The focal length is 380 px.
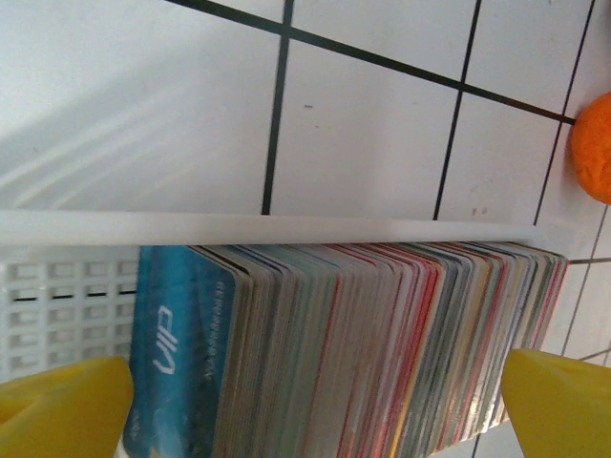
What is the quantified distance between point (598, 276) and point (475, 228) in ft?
0.64

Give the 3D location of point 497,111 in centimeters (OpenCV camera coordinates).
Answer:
(10.6, -6.7, 20.6)

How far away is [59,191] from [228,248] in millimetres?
55

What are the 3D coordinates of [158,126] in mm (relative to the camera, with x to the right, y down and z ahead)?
(-48, -35, 123)

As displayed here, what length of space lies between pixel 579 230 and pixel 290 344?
0.936ft

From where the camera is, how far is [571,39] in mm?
222

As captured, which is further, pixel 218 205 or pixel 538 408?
pixel 218 205

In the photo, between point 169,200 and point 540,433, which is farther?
point 169,200

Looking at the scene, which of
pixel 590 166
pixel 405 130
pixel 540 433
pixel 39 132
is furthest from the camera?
pixel 590 166

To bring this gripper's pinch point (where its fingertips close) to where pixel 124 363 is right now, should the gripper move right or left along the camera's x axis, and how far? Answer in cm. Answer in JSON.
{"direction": "left", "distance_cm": 4.5}

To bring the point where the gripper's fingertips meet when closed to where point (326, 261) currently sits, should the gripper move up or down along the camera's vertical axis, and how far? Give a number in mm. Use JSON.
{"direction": "up", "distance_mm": 26}

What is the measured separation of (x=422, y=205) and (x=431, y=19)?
0.283 ft

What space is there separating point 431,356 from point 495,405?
0.204ft

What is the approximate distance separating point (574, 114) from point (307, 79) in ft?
0.66

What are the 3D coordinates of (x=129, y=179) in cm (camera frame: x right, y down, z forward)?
(-5.7, -1.7, 12.2)

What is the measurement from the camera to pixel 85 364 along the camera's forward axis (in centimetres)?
8.4

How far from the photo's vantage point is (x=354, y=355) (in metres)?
0.11

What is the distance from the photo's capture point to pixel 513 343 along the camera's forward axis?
162 millimetres

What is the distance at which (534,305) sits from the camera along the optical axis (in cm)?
16.4

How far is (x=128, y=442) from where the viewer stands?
13.2 centimetres

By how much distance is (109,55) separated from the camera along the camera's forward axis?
11.2 cm

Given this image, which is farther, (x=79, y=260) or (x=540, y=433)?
(x=79, y=260)

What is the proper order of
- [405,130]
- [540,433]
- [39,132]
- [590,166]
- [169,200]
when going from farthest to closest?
[590,166]
[405,130]
[169,200]
[39,132]
[540,433]

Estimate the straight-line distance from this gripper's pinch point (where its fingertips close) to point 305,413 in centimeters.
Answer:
2.4

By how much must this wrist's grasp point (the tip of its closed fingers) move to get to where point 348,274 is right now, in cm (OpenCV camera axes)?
(1.0, -2.3, 1.3)

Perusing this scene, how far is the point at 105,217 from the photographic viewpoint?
12.1 centimetres

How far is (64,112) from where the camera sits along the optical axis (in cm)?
11.0
